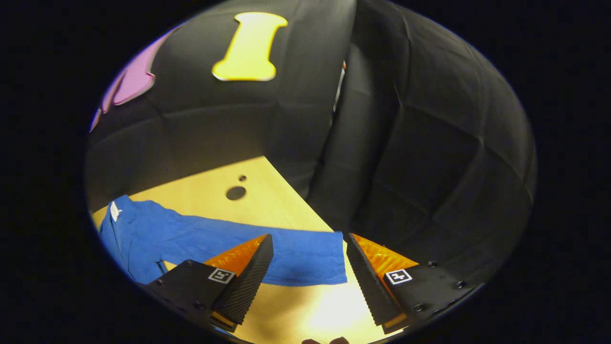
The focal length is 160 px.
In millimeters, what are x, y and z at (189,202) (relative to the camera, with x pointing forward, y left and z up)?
(283, 282, -72)

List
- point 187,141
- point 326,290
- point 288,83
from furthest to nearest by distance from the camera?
1. point 288,83
2. point 187,141
3. point 326,290

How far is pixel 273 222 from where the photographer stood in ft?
0.930

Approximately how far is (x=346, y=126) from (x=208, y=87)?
1.568ft

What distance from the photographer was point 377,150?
0.510 metres

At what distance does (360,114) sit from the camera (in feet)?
1.596

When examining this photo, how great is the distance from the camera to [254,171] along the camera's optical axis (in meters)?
0.430

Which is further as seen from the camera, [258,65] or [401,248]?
[401,248]

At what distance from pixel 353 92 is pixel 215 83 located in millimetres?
450

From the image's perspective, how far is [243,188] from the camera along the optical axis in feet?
1.181

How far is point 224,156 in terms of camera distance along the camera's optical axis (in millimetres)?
435

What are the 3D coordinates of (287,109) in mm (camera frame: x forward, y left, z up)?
(439, 61, 238)

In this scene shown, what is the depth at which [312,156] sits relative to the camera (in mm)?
676

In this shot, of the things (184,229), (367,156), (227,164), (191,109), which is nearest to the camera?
(184,229)

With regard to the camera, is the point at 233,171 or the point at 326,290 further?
the point at 233,171

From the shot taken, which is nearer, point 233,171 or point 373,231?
point 233,171

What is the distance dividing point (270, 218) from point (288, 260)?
0.105 m

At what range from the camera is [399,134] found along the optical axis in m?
0.416

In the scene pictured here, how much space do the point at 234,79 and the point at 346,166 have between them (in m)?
0.524

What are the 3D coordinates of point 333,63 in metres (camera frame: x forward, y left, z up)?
(0.385, -0.094, 0.442)

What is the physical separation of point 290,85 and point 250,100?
5.20 inches

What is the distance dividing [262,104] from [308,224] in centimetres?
37.5

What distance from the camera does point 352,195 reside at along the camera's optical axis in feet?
2.079
